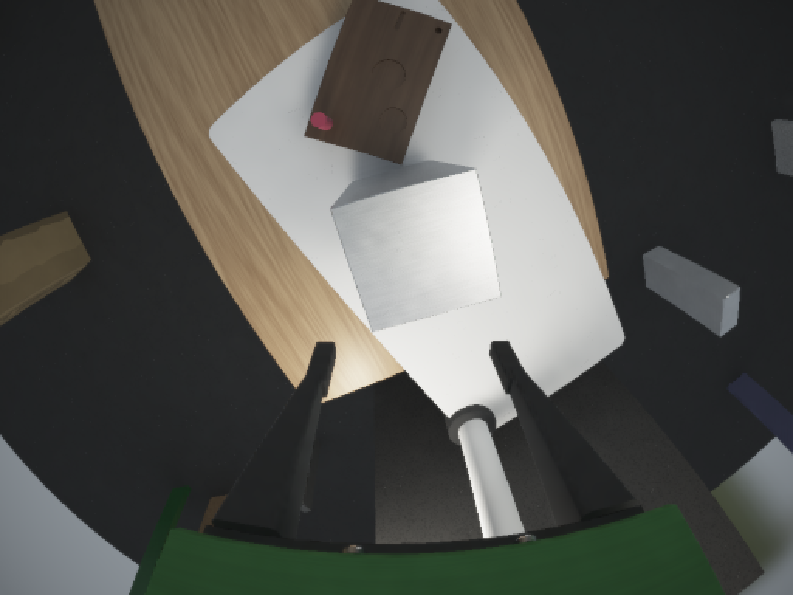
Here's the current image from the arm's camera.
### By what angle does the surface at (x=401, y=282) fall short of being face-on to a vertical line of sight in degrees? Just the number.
0

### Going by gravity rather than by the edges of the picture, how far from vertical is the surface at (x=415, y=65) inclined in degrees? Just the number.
90

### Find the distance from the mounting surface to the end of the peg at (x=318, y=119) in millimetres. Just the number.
57

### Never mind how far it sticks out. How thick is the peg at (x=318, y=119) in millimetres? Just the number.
16

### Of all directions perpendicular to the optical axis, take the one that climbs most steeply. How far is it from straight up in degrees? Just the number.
67

